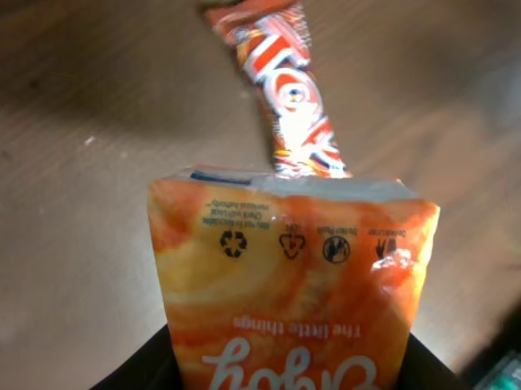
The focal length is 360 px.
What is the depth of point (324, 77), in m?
0.228
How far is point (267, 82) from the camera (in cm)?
18.7
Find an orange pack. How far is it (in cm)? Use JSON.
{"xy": [293, 256], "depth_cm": 6.1}
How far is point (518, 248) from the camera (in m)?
0.320
